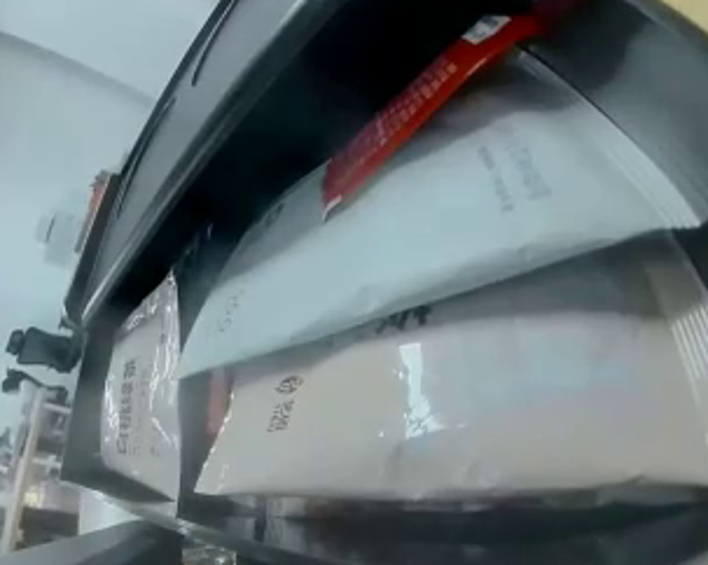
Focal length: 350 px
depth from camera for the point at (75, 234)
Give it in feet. ~9.1 ft
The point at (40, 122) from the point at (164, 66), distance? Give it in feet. ~5.7 ft
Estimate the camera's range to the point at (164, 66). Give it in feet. ~10.8 ft
